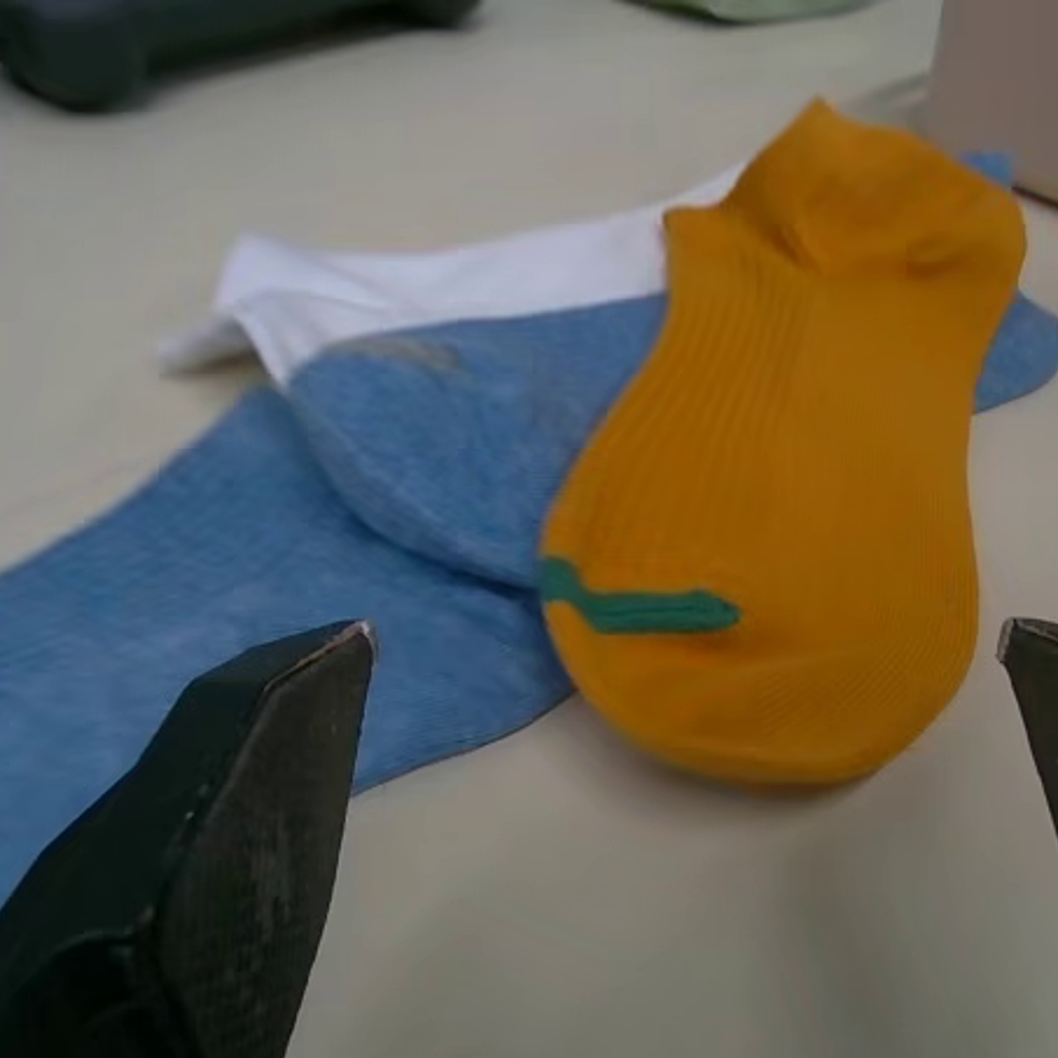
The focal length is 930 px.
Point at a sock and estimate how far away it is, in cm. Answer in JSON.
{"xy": [760, 589], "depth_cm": 16.8}
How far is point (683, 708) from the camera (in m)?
0.147
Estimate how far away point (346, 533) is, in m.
0.176
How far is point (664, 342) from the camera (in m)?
0.226
